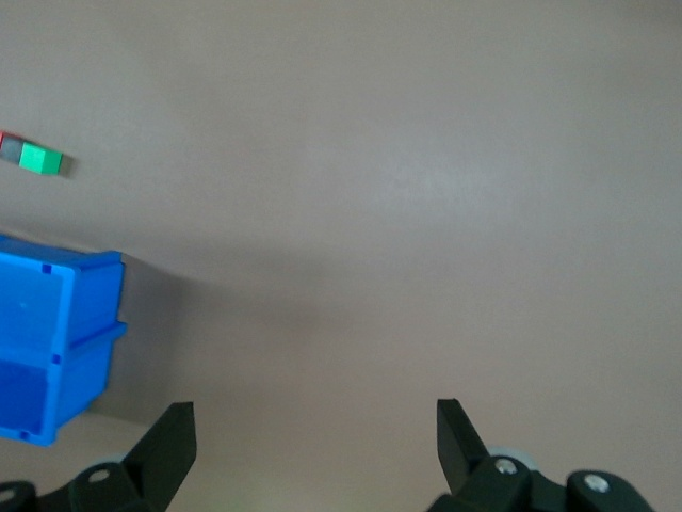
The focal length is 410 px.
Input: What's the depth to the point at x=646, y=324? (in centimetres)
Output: 63 cm
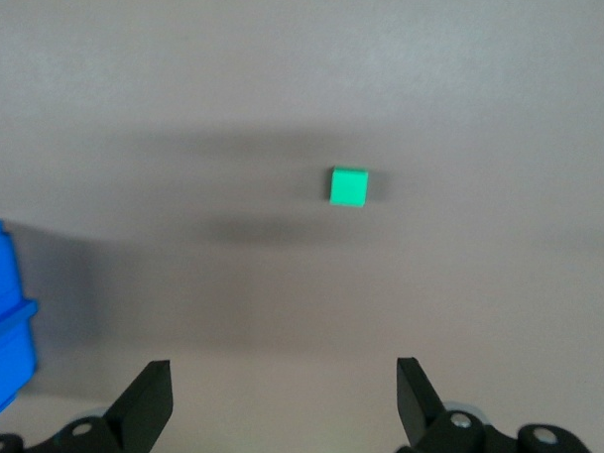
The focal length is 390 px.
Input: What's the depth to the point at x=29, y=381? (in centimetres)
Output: 59 cm
